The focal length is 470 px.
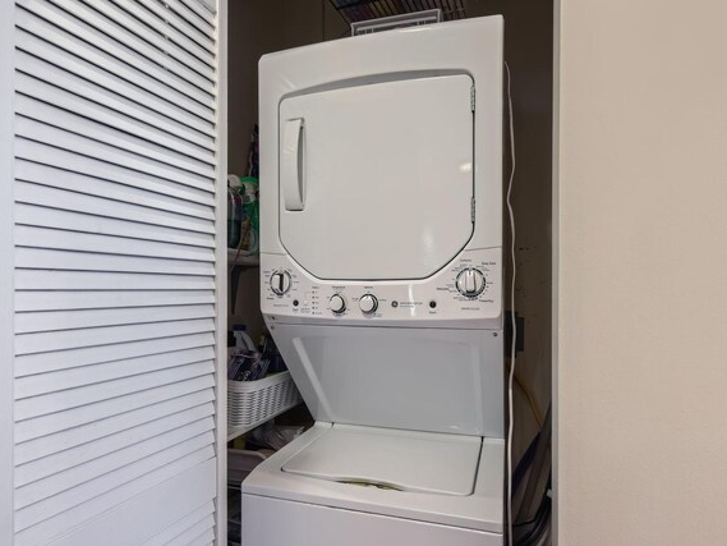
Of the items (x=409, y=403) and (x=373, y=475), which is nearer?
(x=373, y=475)

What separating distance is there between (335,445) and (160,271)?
90cm

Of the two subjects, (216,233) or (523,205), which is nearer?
(216,233)

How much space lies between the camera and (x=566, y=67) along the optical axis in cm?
81

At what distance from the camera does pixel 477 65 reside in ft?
4.54

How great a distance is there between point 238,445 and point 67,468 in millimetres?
1077

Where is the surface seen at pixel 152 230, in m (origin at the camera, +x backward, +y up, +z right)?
(-1.15, 0.10, -0.51)

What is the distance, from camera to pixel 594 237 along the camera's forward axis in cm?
78

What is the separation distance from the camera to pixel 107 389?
3.38ft

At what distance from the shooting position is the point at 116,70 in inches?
41.2

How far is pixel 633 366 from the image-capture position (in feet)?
2.51

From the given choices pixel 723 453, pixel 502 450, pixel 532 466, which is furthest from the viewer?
pixel 532 466

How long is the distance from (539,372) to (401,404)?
0.70m

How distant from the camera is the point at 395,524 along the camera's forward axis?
4.20ft

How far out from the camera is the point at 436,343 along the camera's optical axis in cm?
152

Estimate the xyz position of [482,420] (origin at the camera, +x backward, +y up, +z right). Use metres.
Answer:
(-1.65, -0.51, 0.42)

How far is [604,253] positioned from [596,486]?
0.39 m

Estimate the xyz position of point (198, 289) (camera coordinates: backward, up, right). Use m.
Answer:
(-1.31, -0.05, -0.45)

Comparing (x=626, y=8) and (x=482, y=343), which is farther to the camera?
(x=482, y=343)

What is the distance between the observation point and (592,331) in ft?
2.57

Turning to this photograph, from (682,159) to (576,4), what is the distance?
32cm

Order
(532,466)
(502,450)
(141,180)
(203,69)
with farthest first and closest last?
1. (532,466)
2. (502,450)
3. (203,69)
4. (141,180)

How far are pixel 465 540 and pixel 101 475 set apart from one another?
88 cm
